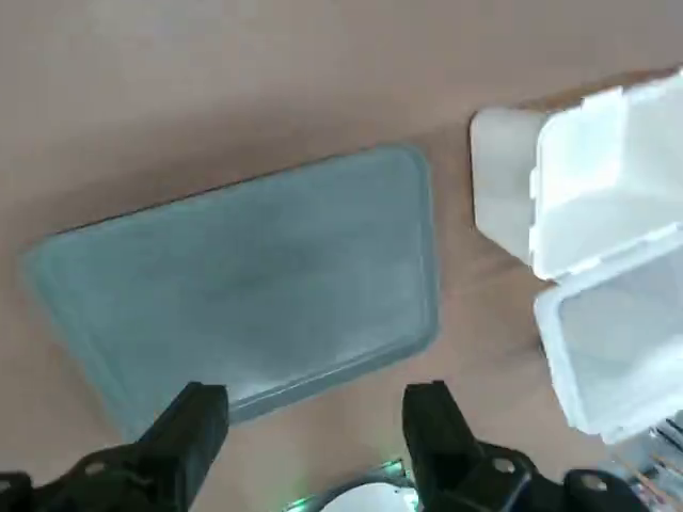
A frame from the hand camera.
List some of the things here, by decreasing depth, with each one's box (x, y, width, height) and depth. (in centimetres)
clear plastic container: [471, 74, 212, 369], 47.8 cm
gray plastic tray: [26, 146, 412, 292], 40.2 cm

